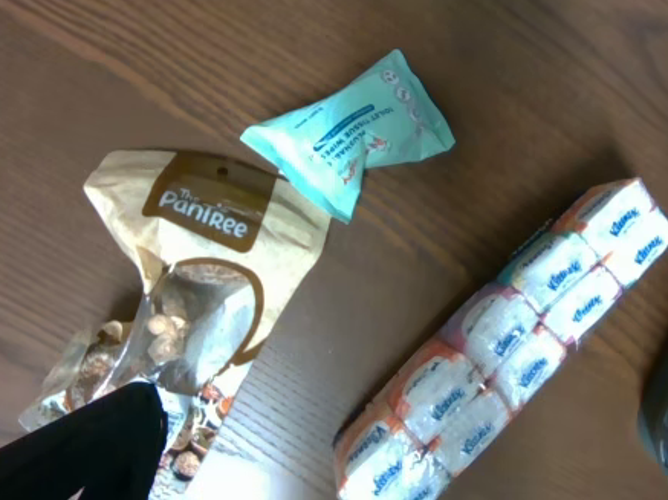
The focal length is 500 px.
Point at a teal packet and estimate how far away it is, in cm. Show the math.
Location: (373, 127)
Edges: (289, 180), (425, 92)
Size in pixels = sqrt((425 - 289)^2 + (180 - 92)^2) = 162 px
Physical size ≈ 11.6 cm
Depth = focal length * physical size / size in pixels = 500 * 11.6 / 162 = 35.8 cm
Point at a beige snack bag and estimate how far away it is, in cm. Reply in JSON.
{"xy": [217, 230], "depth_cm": 31.0}
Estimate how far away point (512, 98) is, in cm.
38.8
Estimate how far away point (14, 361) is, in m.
0.33
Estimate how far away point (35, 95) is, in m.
0.34
